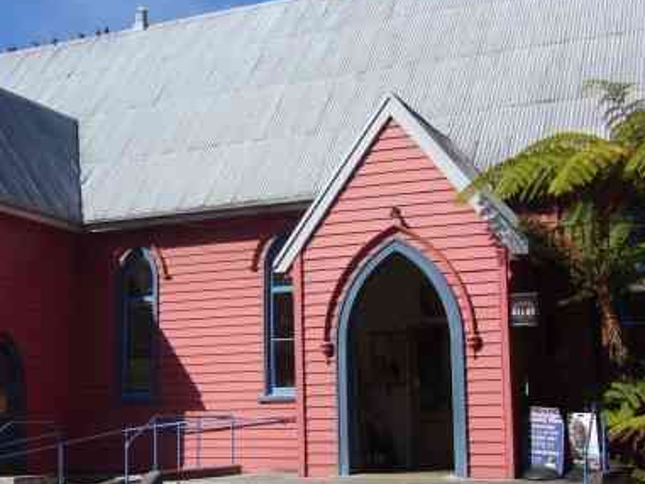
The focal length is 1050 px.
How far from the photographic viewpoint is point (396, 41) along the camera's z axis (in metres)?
21.2

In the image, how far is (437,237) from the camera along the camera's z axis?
15118mm

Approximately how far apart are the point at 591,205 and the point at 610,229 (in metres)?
0.42

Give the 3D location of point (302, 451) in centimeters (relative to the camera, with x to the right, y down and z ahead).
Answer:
(-30, 309, 1546)

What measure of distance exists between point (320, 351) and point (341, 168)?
8.99 feet

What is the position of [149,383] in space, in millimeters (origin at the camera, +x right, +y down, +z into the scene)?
(-3203, 2622, 19421)

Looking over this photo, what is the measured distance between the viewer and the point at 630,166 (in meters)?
13.6

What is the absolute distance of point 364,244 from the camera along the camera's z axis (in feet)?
51.0

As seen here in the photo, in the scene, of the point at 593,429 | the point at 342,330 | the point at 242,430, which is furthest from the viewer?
the point at 242,430

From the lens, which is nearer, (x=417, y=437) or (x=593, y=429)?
(x=593, y=429)

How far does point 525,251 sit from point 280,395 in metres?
5.74

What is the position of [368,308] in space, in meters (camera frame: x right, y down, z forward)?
(0.80, 1.17, 18.38)

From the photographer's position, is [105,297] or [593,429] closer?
[593,429]

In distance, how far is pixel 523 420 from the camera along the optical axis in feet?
48.6

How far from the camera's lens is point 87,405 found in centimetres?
1962

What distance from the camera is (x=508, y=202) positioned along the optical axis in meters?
16.8

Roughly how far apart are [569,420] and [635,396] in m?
1.00

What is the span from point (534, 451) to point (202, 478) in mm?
5277

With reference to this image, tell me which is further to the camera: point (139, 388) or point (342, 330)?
point (139, 388)

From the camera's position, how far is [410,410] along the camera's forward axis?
17.8 metres

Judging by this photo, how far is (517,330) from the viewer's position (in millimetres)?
15063

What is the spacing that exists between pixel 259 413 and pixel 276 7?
10306 millimetres

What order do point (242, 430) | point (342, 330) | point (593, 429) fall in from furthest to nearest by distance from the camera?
point (242, 430)
point (342, 330)
point (593, 429)
